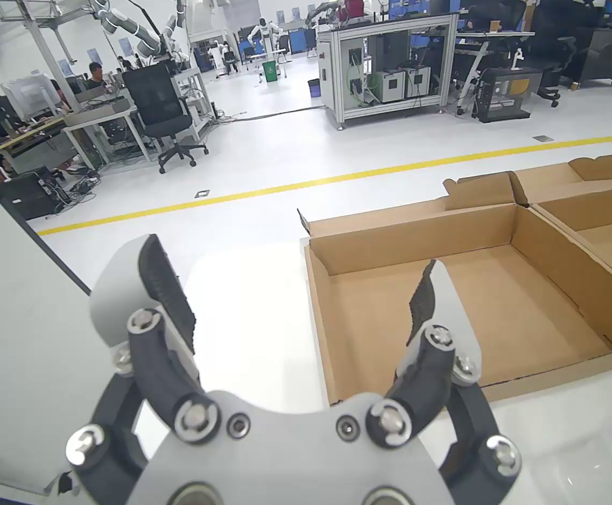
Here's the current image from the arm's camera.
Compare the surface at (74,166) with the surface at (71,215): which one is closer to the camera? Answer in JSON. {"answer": "surface at (71,215)"}
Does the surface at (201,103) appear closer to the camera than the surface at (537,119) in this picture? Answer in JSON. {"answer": false}
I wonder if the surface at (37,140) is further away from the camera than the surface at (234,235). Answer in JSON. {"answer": true}
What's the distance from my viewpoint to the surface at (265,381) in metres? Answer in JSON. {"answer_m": 0.31}
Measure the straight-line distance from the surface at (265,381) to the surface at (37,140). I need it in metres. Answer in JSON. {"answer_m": 4.07}
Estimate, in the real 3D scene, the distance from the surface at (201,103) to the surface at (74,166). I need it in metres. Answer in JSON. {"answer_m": 1.98}
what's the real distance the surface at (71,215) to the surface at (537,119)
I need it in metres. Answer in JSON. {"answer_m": 4.72}
